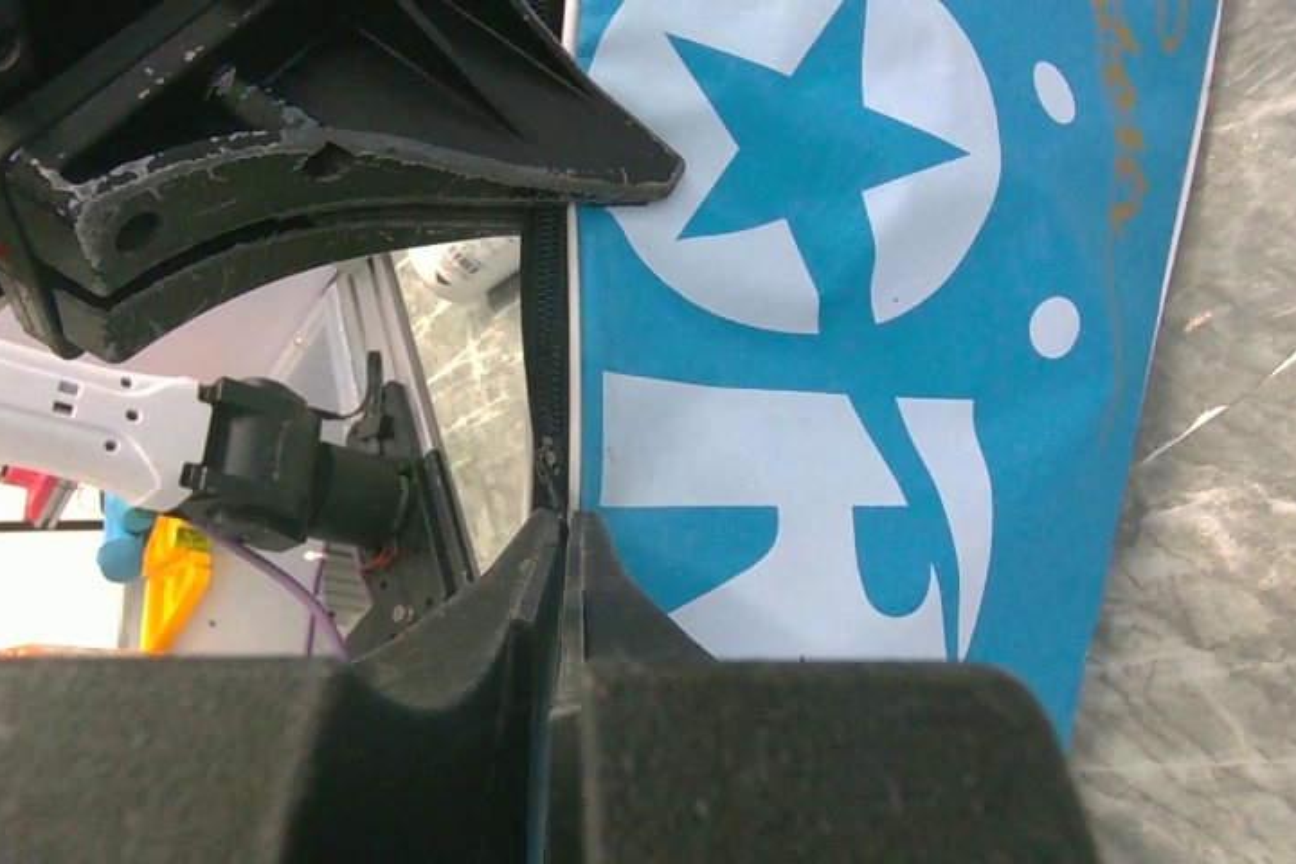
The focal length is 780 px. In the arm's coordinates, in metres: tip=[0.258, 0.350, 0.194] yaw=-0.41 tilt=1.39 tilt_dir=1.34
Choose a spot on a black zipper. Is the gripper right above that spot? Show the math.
Black zipper: pixel (546, 247)
Going straight down, the gripper lands at: (947, 647)
Offset right in the picture ≈ 0.003 m
Offset up in the picture ≈ 0.059 m
Picture right, in the arm's axes = (cos(yaw), sin(yaw)) = (cos(-0.41), sin(-0.41)) = (0.917, -0.399)
Picture up, in the arm's axes = (-sin(yaw), cos(yaw)) = (0.399, 0.917)
Move = offset right * picture right + offset up * picture up = 0.003 * (0.917, -0.399) + 0.059 * (0.399, 0.917) = (0.026, 0.053) m
New position = tip + move = (0.258, 0.350) + (0.026, 0.053) = (0.284, 0.403) m
Distance to move = sqrt(0.026^2 + 0.053^2) = 0.059 m
Lined up (within 0.02 m)? 0.059 >= 0.02, so no
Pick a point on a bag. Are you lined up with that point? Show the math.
Bag: pixel (864, 319)
Going straight down, the gripper lands at: (947, 647)
Offset right in the picture ≈ 0.041 m (measured in the arm's xy plane; from this camera angle, the point appears left of the landing spot)
Offset up in the picture ≈ 0.055 m
Picture right, in the arm's axes = (cos(yaw), sin(yaw)) = (cos(-0.41), sin(-0.41)) = (0.917, -0.399)
Picture up, in the arm's axes = (-sin(yaw), cos(yaw)) = (0.399, 0.917)
Move = offset right * picture right + offset up * picture up = 0.041 * (0.917, -0.399) + 0.055 * (0.399, 0.917) = (0.060, 0.034) m
New position = tip + move = (0.258, 0.350) + (0.060, 0.034) = (0.318, 0.384) m
Distance to move = sqrt(0.060^2 + 0.034^2) = 0.069 m
Lined up (within 0.02 m)? 0.069 >= 0.02, so no
